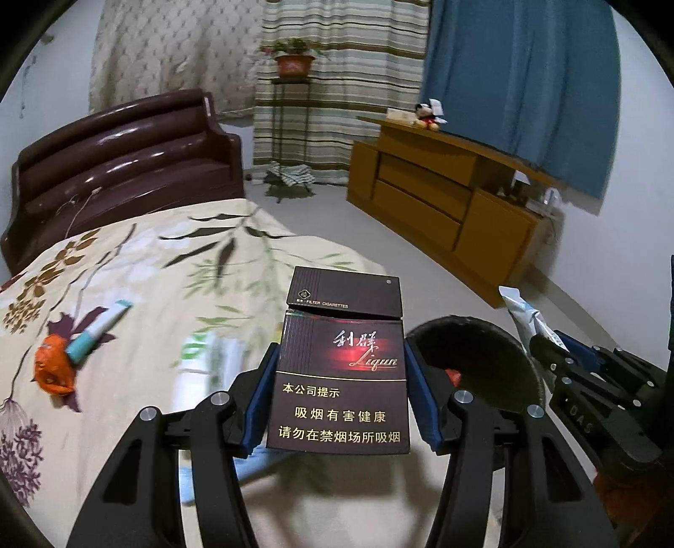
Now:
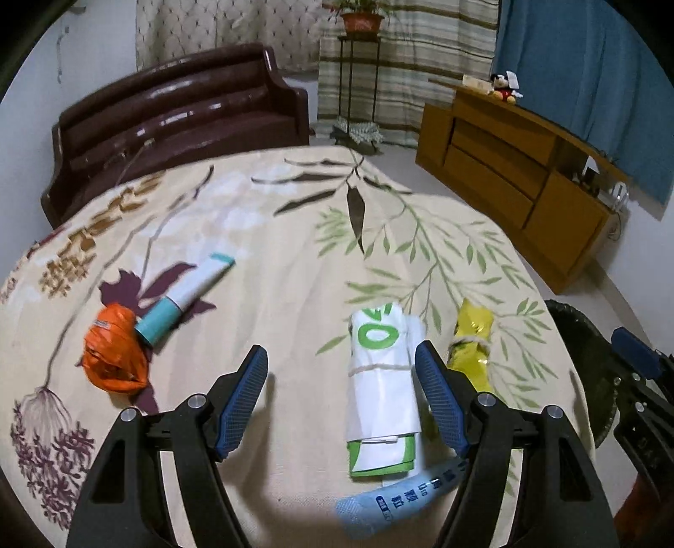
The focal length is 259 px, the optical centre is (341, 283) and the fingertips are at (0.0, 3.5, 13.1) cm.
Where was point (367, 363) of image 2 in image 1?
[181, 368]
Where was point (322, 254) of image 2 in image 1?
[188, 297]
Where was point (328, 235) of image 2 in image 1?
[196, 281]
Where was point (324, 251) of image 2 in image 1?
[190, 294]
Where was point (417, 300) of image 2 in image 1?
[250, 327]
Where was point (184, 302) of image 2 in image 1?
[96, 334]
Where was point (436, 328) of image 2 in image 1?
[260, 349]
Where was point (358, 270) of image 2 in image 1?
[210, 307]
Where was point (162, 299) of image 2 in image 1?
[83, 332]
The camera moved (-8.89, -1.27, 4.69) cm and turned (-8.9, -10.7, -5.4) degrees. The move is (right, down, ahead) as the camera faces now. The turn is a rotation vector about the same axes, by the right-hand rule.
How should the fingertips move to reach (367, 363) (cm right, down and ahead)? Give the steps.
In image 1: (181, 368)
Lens distortion: too large to triangulate
Depth by eye ≈ 11.1 cm
Right of the camera = (x − centre x) × depth / focal length = (367 − 341) × 11.1 / 259 = 1.1 cm
Down from the camera = (y − centre y) × depth / focal length = (363 − 283) × 11.1 / 259 = 3.4 cm
Offset = (right, down, depth) − fingertips = (1.1, 3.4, 11.1) − (0.0, 3.5, 13.1) = (1.1, -0.1, -2.0) cm
Between the fingers? yes
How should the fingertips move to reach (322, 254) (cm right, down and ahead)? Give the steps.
In image 1: (188, 297)
Lens distortion: too large to triangulate
Depth by eye ≈ 19.1 cm
Right of the camera = (x − centre x) × depth / focal length = (322 − 341) × 19.1 / 259 = -1.4 cm
Down from the camera = (y − centre y) × depth / focal length = (254 − 283) × 19.1 / 259 = -2.1 cm
Offset = (right, down, depth) − fingertips = (-1.4, -2.1, 19.1) − (0.0, 3.5, 13.1) = (-1.4, -5.6, 6.0) cm
Between the fingers? no
